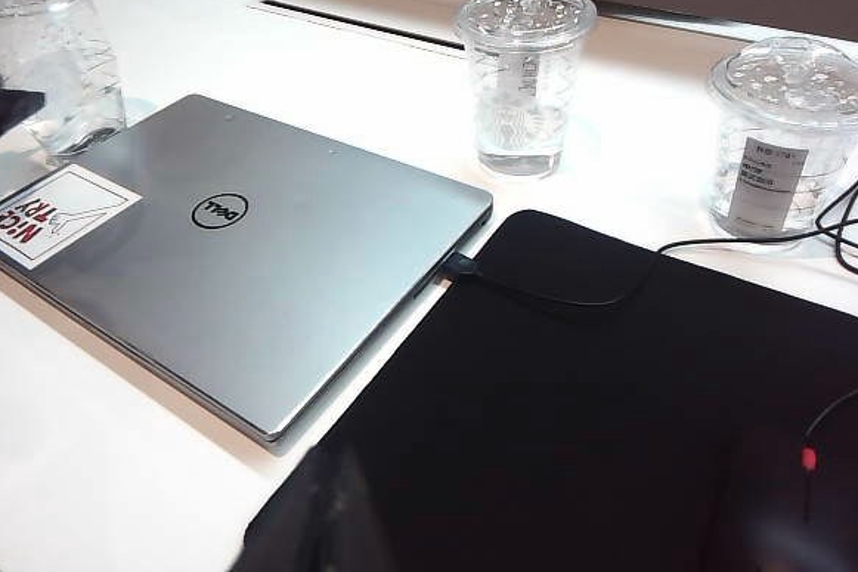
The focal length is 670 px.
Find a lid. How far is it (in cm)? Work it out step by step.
Location: (530, 11)
Opposite edges: (460, 12), (595, 12)
Span in the image = 595 - 460 = 135 px
Actual span ~ 9.2 cm
Depth = focal length * actual span / span in the image = 670 * 9.2 / 135 = 45.7 cm
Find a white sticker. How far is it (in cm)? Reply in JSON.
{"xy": [61, 209], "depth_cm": 49.9}
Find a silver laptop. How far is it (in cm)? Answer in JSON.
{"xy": [232, 246], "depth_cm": 44.9}
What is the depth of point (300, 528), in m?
0.081
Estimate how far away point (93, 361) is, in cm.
40.3
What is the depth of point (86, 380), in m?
0.392
